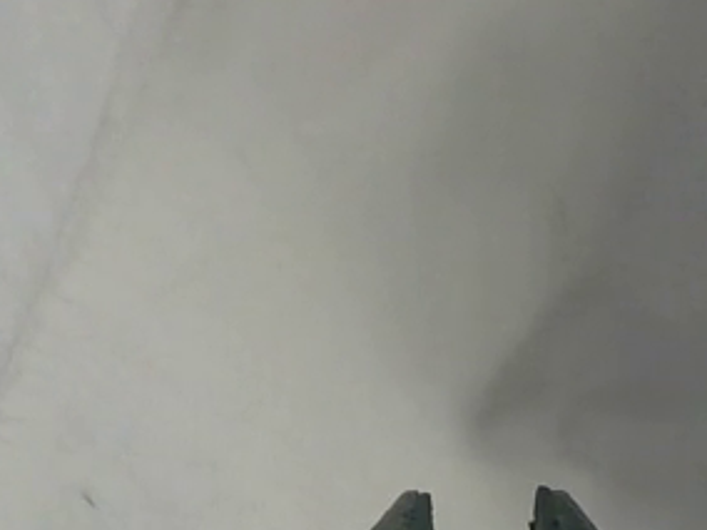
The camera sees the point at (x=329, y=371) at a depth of 18.0 cm.
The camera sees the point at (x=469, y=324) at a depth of 15.3 cm.
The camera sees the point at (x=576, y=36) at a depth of 12.0 cm.
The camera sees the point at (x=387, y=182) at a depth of 15.0 cm.
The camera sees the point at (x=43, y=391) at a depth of 25.4 cm.
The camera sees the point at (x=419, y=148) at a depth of 14.3 cm.
